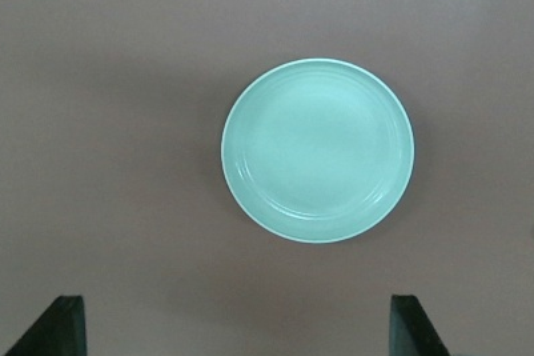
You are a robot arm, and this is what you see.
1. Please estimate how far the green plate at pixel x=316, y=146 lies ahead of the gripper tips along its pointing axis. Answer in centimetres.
Approximately 38.7 centimetres
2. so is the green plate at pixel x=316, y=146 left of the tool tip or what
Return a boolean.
False
